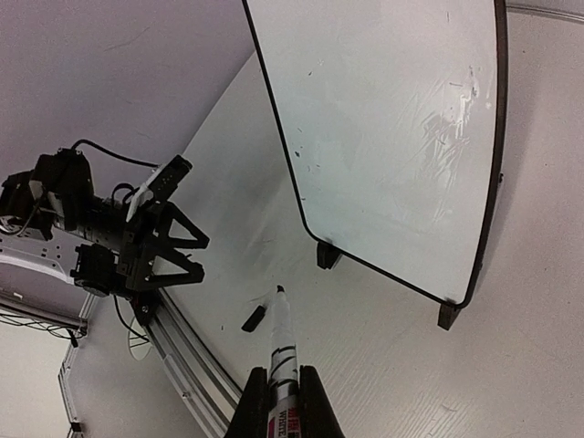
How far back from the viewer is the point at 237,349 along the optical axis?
0.413 meters

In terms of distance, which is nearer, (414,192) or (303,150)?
(414,192)

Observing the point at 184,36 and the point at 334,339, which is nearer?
the point at 334,339

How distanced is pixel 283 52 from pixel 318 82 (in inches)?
1.65

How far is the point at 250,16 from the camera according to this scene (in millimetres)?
233

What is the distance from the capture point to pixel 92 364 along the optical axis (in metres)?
0.637

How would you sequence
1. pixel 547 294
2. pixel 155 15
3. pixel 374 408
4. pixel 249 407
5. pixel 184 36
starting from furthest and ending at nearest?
pixel 184 36
pixel 155 15
pixel 374 408
pixel 547 294
pixel 249 407

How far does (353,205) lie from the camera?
29.0 centimetres

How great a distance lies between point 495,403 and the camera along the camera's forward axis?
0.212 m

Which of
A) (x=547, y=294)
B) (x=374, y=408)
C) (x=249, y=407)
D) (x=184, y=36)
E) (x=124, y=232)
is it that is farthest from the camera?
(x=184, y=36)

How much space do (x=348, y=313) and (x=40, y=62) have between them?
28.64 inches

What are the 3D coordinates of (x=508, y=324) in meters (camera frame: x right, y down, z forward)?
(0.214, 0.100, 0.236)

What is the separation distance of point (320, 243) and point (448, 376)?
0.670 feet

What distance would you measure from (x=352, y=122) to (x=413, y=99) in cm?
6.0

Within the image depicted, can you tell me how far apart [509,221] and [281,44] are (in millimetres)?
281

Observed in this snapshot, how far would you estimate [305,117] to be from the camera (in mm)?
267

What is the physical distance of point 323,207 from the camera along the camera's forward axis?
32.9 centimetres

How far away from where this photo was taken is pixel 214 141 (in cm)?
66.8

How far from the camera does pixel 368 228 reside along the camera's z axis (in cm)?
29.3

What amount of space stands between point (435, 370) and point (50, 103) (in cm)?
79.4

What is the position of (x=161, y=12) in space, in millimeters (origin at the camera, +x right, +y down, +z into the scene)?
(-285, -477, 578)

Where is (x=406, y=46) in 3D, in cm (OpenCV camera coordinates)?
(7.3, -10.3, 15.9)
